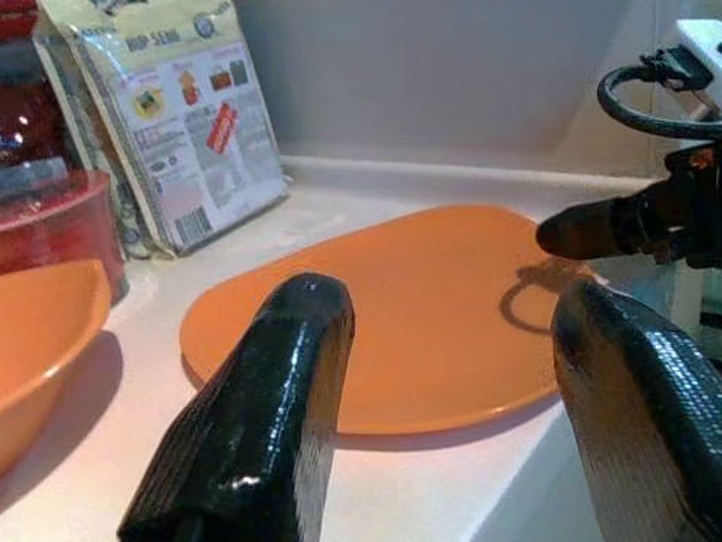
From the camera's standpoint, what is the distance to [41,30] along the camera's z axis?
438mm

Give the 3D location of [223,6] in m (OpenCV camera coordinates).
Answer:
(-0.115, -0.223, 0.503)

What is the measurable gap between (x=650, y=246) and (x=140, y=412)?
0.265 m

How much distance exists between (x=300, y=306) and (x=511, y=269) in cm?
29.9

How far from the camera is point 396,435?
0.263 metres

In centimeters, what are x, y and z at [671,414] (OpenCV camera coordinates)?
(3.3, 1.5, 6.2)

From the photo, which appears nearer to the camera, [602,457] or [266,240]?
[602,457]

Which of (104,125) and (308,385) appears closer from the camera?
(308,385)

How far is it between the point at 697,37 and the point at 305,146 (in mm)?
393

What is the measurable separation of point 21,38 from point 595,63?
46.2 cm

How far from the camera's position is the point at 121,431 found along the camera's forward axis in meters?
0.304

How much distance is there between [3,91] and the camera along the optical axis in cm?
47.9

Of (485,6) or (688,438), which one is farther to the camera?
(485,6)

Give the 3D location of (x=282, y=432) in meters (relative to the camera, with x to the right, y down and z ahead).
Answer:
(-0.008, 0.017, 0.064)

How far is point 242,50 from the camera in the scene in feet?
1.696

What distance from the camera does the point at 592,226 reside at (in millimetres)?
290

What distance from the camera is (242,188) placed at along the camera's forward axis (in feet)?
1.744

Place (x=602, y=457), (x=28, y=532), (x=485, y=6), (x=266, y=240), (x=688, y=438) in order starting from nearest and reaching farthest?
(x=688, y=438)
(x=602, y=457)
(x=28, y=532)
(x=485, y=6)
(x=266, y=240)

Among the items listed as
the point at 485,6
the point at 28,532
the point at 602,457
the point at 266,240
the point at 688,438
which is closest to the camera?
the point at 688,438

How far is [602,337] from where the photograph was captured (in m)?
0.079

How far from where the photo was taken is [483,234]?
0.409 metres

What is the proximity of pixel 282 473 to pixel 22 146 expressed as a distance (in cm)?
50.0

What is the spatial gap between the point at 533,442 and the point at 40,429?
0.222 meters
